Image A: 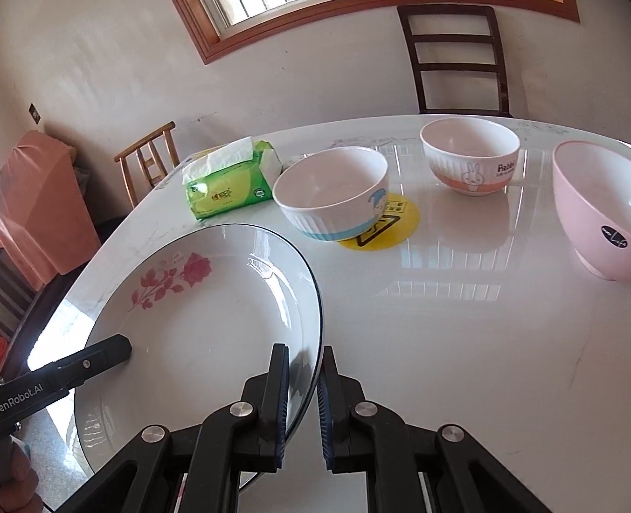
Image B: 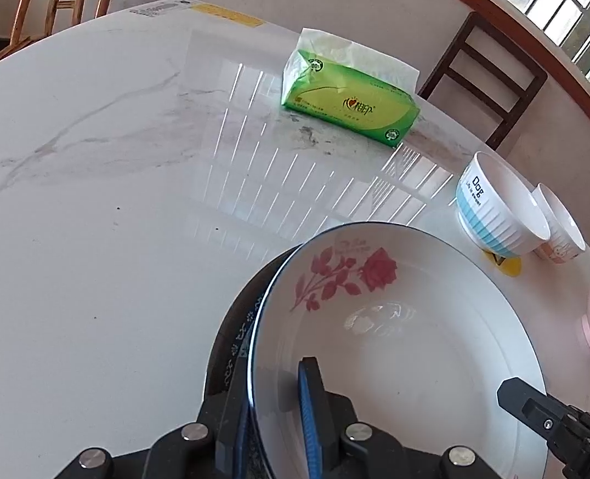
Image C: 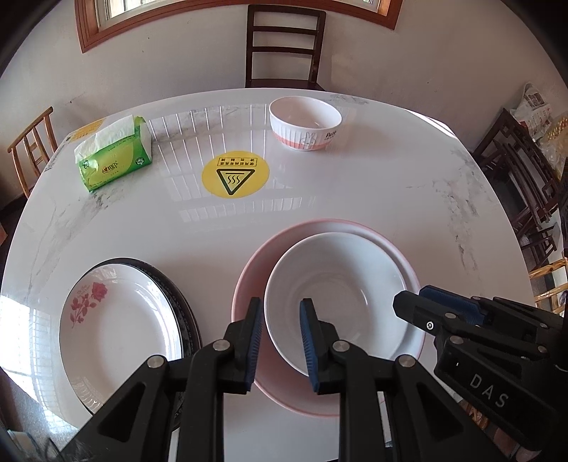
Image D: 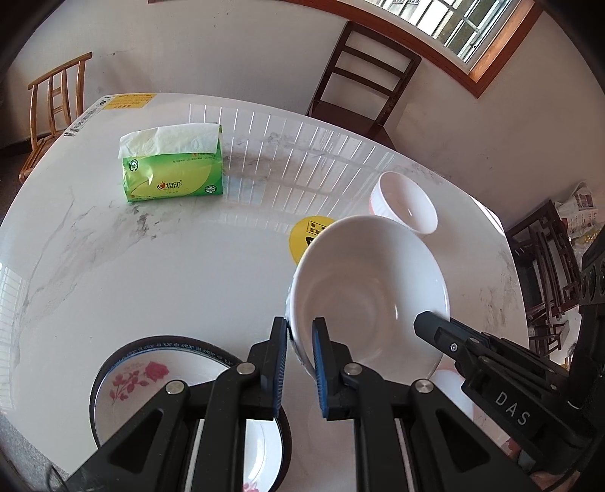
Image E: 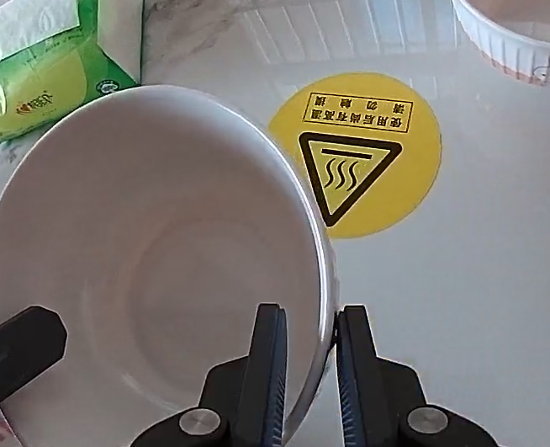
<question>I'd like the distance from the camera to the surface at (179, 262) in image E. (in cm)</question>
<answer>The depth is 17.2 centimetres.</answer>
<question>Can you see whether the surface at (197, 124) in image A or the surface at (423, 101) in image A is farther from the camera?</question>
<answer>My answer is the surface at (197, 124) in image A.</answer>
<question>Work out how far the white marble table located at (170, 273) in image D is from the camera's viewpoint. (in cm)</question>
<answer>It's roughly 22.8 centimetres from the lens.</answer>
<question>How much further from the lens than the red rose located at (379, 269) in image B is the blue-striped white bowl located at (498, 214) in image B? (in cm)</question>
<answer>Depth difference is 8.7 centimetres.</answer>
